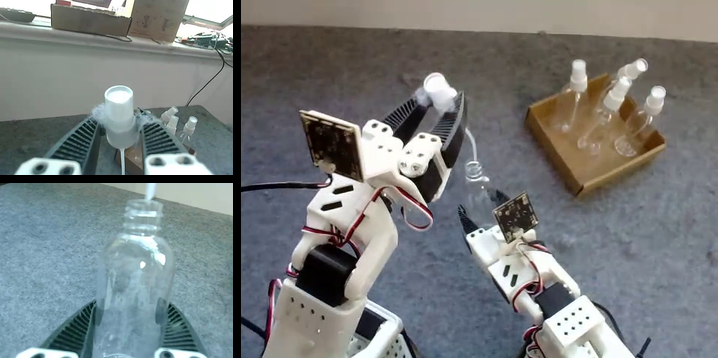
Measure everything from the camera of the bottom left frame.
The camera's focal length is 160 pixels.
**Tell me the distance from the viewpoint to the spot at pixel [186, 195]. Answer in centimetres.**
39.4 cm

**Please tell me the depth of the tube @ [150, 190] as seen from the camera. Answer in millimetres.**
437 mm

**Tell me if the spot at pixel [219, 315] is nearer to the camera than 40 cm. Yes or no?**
yes

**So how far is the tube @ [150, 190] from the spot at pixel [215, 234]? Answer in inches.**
8.4 in

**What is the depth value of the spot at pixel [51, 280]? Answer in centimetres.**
24.4 cm

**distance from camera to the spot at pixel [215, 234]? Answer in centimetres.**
31.6 cm

